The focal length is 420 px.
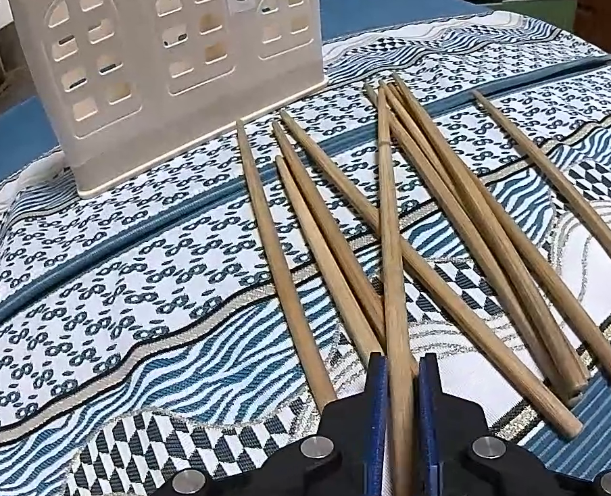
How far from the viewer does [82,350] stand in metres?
0.161

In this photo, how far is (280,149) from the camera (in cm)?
23.3

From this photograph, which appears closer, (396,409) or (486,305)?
(396,409)

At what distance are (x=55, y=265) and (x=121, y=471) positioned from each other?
0.118 m

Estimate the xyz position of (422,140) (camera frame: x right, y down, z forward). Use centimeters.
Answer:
(6.3, -6.0, 21.9)

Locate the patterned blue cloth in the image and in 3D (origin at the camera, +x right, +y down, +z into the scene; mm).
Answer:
(62,296), at (-124, 23, 183)

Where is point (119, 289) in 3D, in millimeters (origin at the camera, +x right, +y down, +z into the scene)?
(-88, 18, 181)

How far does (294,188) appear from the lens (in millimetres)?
205

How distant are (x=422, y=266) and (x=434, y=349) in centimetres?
3.5

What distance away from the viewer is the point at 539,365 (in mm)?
127

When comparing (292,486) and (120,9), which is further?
(120,9)

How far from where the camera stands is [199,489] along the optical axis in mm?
68

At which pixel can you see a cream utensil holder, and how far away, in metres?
(163, 47), 0.209 metres

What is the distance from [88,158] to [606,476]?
27.2cm

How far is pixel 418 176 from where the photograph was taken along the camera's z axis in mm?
206

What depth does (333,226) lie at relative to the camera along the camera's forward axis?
18.1 cm

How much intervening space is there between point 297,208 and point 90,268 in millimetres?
111

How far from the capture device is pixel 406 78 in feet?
0.950

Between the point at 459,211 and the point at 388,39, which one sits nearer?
the point at 459,211
